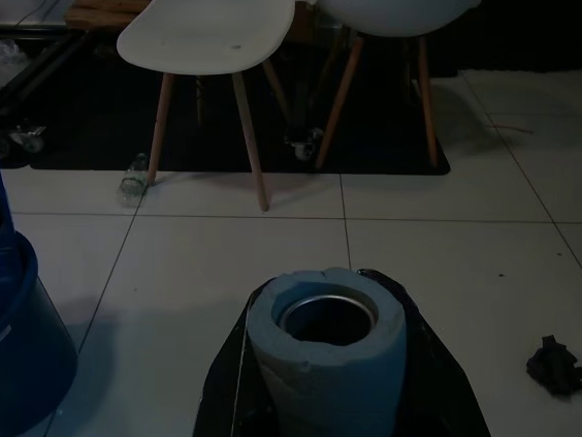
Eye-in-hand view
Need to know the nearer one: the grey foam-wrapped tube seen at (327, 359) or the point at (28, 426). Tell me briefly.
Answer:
The grey foam-wrapped tube seen at (327, 359), it seems.
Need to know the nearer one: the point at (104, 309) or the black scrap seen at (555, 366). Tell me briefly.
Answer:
The black scrap seen at (555, 366), it seems.
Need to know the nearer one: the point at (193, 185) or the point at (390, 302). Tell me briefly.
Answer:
The point at (390, 302), it seems.
